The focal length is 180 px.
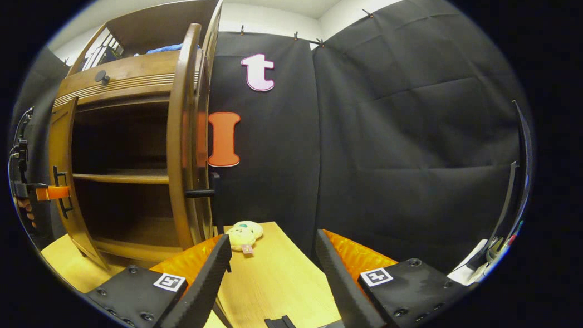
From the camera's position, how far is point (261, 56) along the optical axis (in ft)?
3.02

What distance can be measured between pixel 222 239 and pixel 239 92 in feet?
3.14

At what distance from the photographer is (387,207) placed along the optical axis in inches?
27.01

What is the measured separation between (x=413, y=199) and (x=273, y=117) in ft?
2.78

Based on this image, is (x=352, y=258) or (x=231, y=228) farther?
(x=231, y=228)

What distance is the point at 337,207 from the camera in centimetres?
92.5

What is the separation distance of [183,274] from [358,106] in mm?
946

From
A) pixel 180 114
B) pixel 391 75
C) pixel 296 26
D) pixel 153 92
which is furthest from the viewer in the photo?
pixel 296 26

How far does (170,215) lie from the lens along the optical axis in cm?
66.3

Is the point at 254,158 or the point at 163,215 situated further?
the point at 254,158

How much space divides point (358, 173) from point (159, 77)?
0.89m

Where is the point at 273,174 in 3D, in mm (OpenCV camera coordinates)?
(-98, 67, 979)

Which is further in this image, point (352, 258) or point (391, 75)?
point (391, 75)

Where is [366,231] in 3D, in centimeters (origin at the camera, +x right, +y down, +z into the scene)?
(37.3, 37.2, 75.9)

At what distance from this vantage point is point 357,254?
9.7cm

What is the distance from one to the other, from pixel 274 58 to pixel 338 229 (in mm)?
1231

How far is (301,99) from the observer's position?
1015mm

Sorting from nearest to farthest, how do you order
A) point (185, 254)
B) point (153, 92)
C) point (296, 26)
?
point (185, 254), point (153, 92), point (296, 26)

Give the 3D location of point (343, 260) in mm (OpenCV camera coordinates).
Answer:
(35, 68, 92)

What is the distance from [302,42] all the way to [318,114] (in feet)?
2.20

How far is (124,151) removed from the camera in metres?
0.54

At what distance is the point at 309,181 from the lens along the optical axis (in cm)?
103.5

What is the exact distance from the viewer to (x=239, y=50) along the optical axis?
2.875 ft
